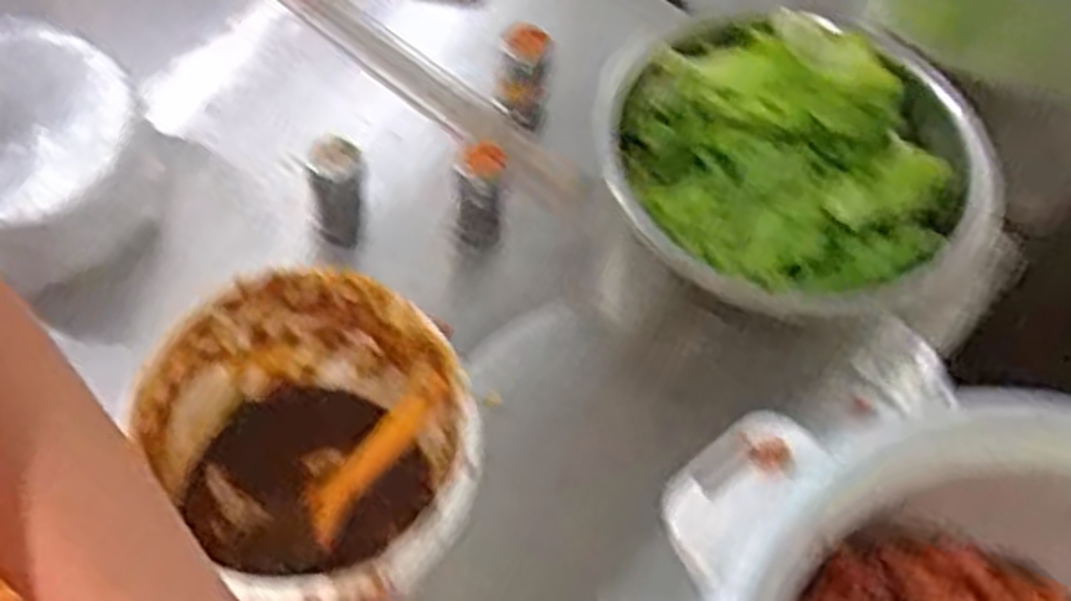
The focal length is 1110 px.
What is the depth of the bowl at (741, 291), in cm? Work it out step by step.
Endpoints: (596, 165), (1002, 168)
Physical size ≈ 30.3 cm
Size in pixels = √((1002 - 596)² + (168 - 165)²) = 406 px
Depth = focal length × physical size / size in pixels = 1110 × 30.3 / 406 = 82.8 cm
